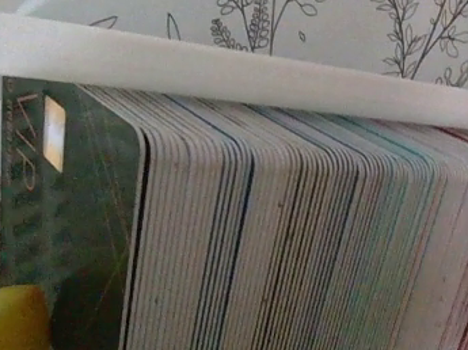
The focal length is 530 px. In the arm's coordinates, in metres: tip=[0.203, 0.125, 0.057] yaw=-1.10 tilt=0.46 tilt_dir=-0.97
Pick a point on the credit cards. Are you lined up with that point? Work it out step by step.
Credit cards: at (365, 255)
Where the gripper would land: (267, 307)
Offset right in the picture ≈ 0.014 m
Offset up in the picture ≈ 0.012 m
Picture right, in the arm's axes = (cos(yaw), sin(yaw)) = (cos(-1.10), sin(-1.10)) = (0.454, -0.891)
Picture up, in the arm's axes = (-sin(yaw), cos(yaw)) = (0.891, 0.454)
Move = offset right · picture right + offset up · picture up = 0.014 · (0.454, -0.891) + 0.012 · (0.891, 0.454) = (0.017, -0.007) m
Goal = tip + move = (0.203, 0.125) + (0.017, -0.007) = (0.220, 0.118) m
Length of the move = √(0.017² + (-0.007)²) = 0.018 m
Lined up (within 0.02 m)? 0.018 < 0.02, so yes
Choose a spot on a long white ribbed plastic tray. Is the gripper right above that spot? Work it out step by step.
Long white ribbed plastic tray: at (228, 57)
Where the gripper would land: (267, 307)
Offset right in the picture ≈ -0.002 m
Offset up in the picture ≈ 0.044 m
Picture right, in the arm's axes = (cos(yaw), sin(yaw)) = (cos(-1.10), sin(-1.10)) = (0.454, -0.891)
Picture up, in the arm's axes = (-sin(yaw), cos(yaw)) = (0.891, 0.454)
Move = offset right · picture right + offset up · picture up = -0.002 · (0.454, -0.891) + 0.044 · (0.891, 0.454) = (0.038, 0.022) m
Goal = tip + move = (0.203, 0.125) + (0.038, 0.022) = (0.241, 0.147) m
Length of the move = √(0.038² + 0.022²) = 0.044 m
Lined up (within 0.02 m)? 0.044 ≥ 0.02, so no
